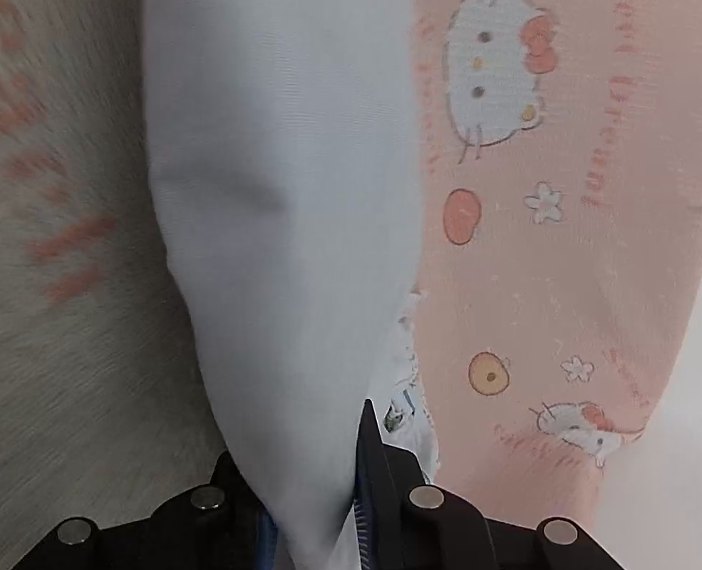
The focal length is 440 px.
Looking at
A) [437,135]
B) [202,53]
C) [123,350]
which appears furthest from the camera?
[437,135]

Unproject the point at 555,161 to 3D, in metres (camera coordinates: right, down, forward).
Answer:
(0.217, -0.130, 0.414)

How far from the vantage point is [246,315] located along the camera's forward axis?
7.8 cm

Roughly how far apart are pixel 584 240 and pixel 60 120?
0.49m

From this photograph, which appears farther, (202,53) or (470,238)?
(470,238)

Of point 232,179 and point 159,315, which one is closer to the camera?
point 232,179

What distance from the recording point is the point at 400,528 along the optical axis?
0.231ft

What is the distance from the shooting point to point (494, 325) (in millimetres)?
503

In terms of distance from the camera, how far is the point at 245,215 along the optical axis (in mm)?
74

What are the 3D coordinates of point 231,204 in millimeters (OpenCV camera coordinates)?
(-21, -14, 73)

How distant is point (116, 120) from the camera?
0.302ft

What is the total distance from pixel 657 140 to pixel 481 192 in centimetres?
22.0

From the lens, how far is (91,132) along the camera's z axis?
3.38 inches

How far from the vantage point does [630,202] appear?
416mm

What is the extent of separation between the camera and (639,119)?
1.210 ft

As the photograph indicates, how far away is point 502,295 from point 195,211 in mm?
464

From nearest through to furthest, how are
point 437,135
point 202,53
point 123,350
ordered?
point 202,53 → point 123,350 → point 437,135

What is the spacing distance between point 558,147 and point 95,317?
446mm

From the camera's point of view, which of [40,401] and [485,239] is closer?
[40,401]

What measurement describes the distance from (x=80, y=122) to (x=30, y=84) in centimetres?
1.7

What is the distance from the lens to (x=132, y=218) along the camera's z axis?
0.337 feet

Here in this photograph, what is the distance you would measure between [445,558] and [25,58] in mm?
123

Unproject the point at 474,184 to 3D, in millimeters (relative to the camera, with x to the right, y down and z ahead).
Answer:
(130, -105, 441)
